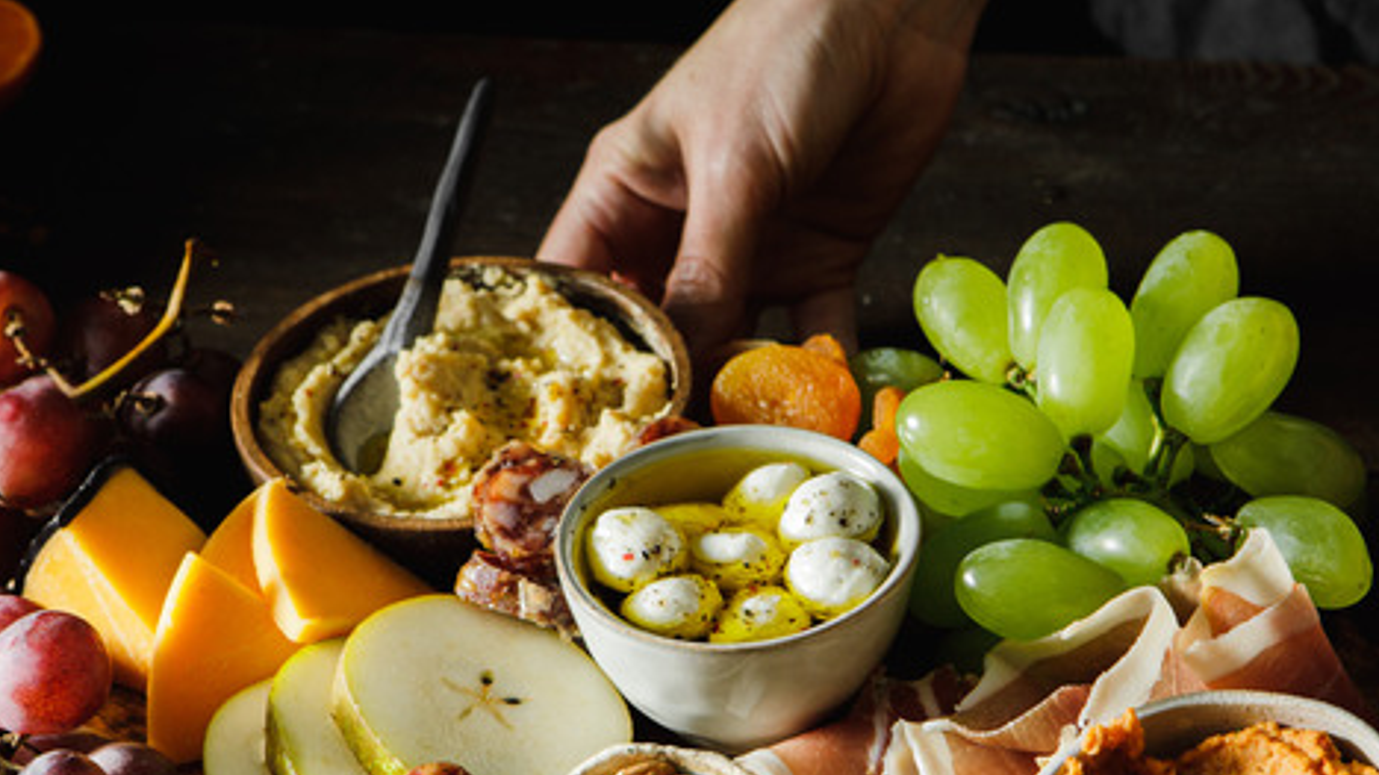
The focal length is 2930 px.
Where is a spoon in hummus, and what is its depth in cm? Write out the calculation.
Location: (411, 313)
Endpoints: (349, 470), (490, 81)
Span in pixels = √((490 − 349)² + (470 − 81)²) = 414 px
Actual span ≈ 12.9 cm
Depth = focal length × actual span ÷ span in pixels = 2930 × 12.9 ÷ 414 = 91.3 cm
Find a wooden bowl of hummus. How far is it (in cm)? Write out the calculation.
Location: (461, 393)
Endpoints: (237, 446), (679, 340)
Span in pixels = √((679 − 237)² + (446 − 340)²) = 455 px
Actual span ≈ 14.0 cm
Depth = focal length × actual span ÷ span in pixels = 2930 × 14.0 ÷ 455 = 90.2 cm
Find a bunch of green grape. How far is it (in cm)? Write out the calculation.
Location: (1106, 434)
Endpoints: (864, 375), (1359, 464)
Span in pixels = √((1359 − 864)² + (464 − 375)²) = 503 px
Actual span ≈ 14.5 cm
Depth = focal length × actual span ÷ span in pixels = 2930 × 14.5 ÷ 503 = 84.5 cm
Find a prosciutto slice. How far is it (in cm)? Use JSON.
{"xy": [1035, 708], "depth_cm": 79.3}
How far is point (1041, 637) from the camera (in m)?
0.82
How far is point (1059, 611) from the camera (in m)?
0.81
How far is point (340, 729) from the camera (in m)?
0.82
